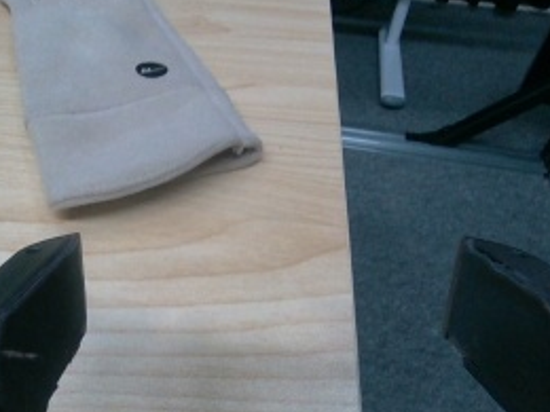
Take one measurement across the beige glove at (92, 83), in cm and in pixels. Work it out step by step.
Actual size ≈ 8.2 cm
Edge pixels: (23, 101), (195, 58)
Size in pixels = sqrt((195 - 23)^2 + (101 - 58)^2) = 177 px
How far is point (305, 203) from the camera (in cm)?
17.3
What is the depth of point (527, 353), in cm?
7.2
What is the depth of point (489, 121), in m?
1.118
